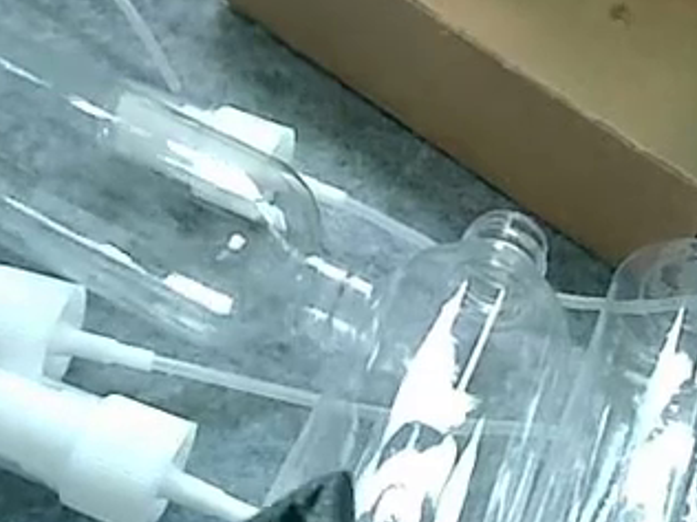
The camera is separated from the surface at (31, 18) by 0.281 meters.
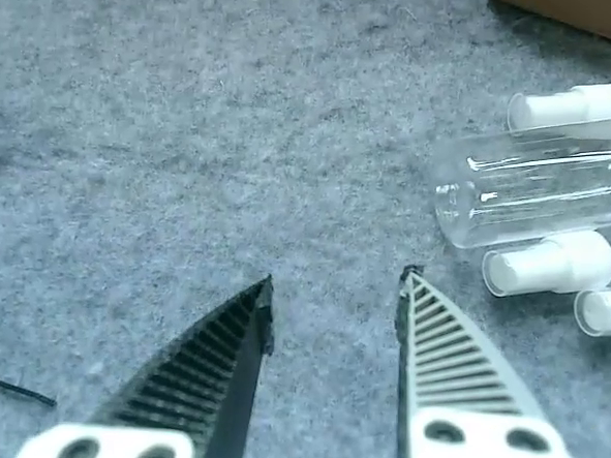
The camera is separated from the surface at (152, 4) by 0.227 meters.
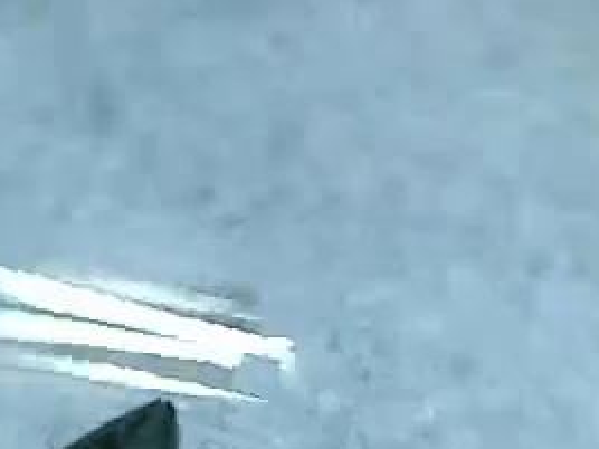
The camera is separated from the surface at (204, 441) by 0.258 meters.
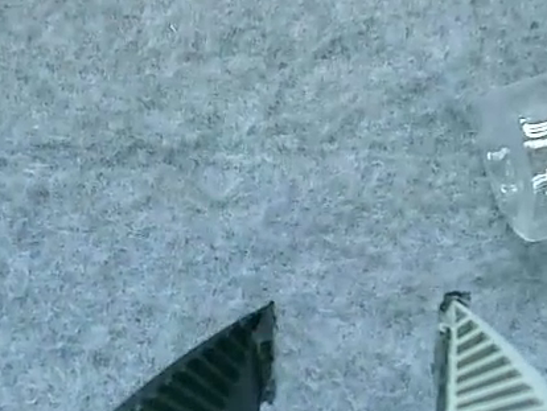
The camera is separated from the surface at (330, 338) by 0.181 meters.
